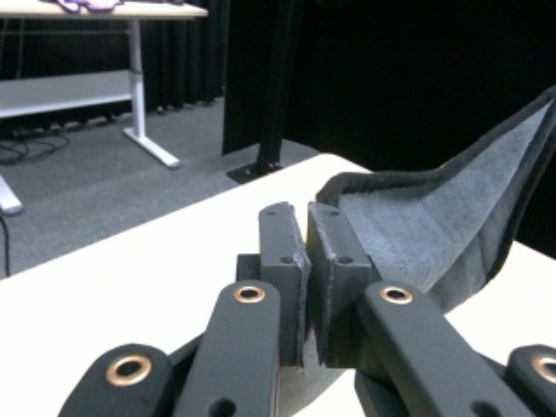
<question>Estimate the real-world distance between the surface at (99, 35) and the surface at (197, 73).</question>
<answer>They're about 0.73 meters apart.</answer>
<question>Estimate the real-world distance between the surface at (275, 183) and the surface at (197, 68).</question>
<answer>They're about 2.31 meters apart.</answer>
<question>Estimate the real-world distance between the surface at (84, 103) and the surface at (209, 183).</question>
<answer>They're about 0.83 meters apart.</answer>
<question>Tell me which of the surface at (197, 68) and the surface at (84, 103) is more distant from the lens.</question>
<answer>The surface at (197, 68), I'd say.</answer>
